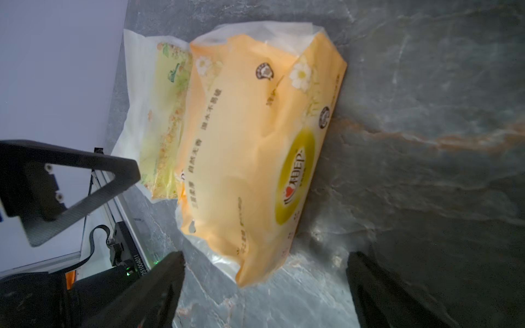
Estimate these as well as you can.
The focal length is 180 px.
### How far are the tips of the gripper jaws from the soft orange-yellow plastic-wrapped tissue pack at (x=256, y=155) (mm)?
55

